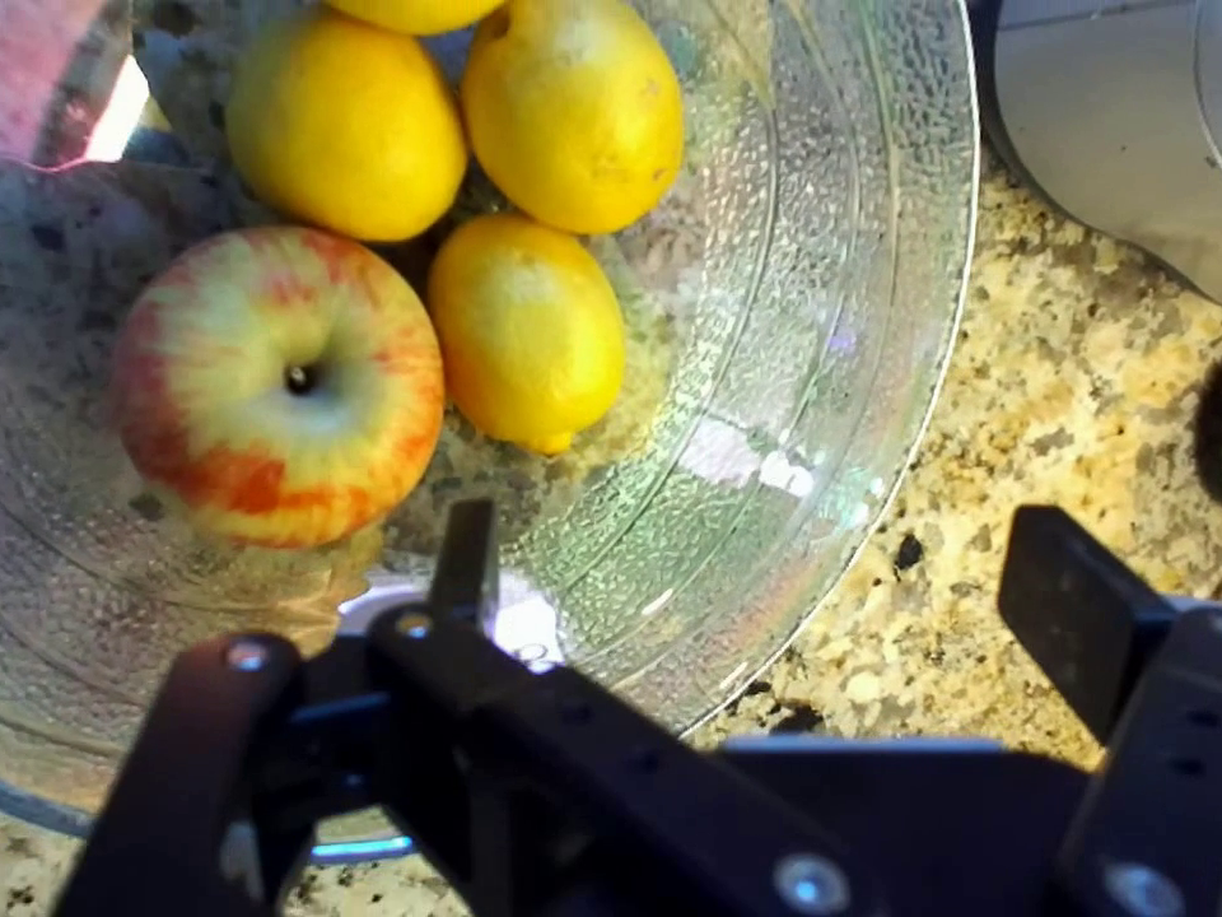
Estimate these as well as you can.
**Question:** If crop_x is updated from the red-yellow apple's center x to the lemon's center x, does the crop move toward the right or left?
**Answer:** right

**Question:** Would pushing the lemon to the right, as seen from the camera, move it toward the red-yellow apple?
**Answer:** no

